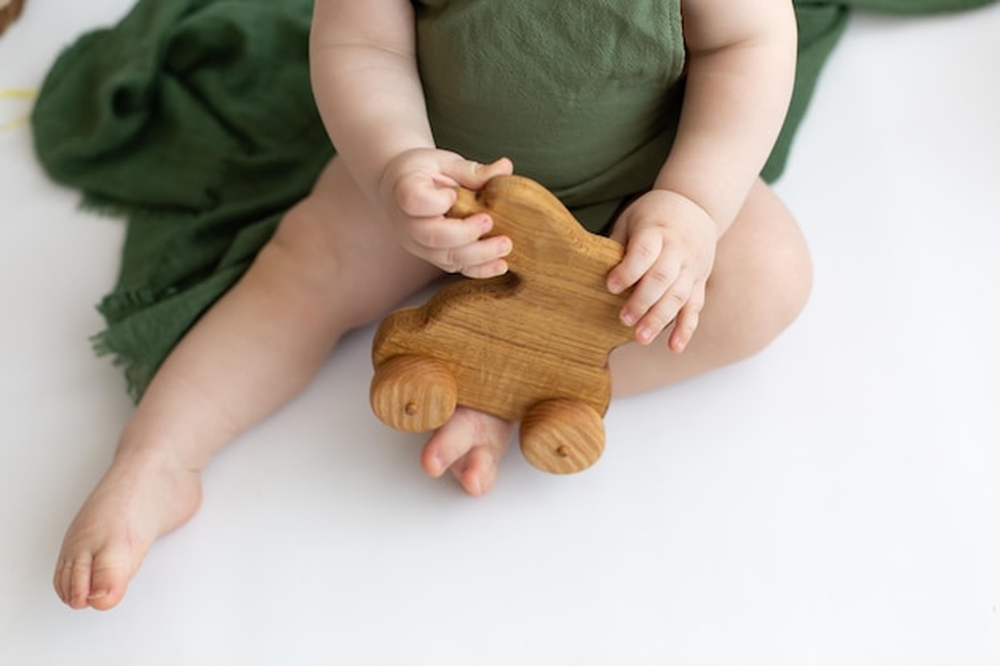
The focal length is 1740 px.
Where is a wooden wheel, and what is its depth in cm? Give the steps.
Pixel: (414, 393)
Opposite edges: (371, 388), (457, 398)
Span in the image = √((457 − 371)² + (398 − 388)²) = 87 px
True span ≈ 4.5 cm
Depth = focal length × true span / span in the image = 1740 × 4.5 / 87 = 90.0 cm
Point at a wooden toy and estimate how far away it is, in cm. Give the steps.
Pixel: (511, 336)
Opposite edges: (435, 428), (575, 221)
Span in the image = √((575 − 435)² + (428 − 221)²) = 250 px
True span ≈ 13.1 cm
Depth = focal length × true span / span in the image = 1740 × 13.1 / 250 = 91.2 cm
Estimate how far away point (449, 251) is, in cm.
83.8
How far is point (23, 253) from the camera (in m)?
1.081
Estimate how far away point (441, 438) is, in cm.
95.1
